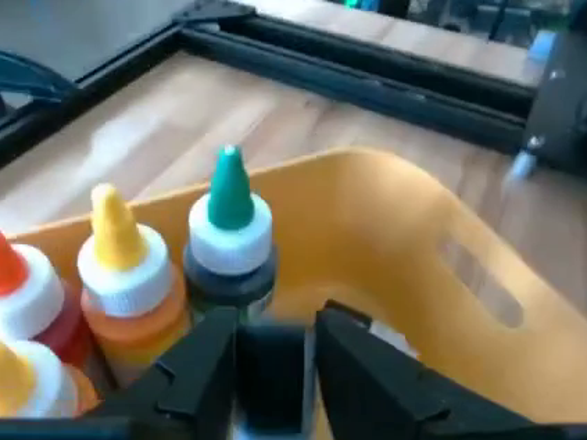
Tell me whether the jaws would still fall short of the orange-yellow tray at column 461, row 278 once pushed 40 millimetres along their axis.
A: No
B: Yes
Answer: B
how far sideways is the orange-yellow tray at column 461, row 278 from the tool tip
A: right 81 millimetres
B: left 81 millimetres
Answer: A
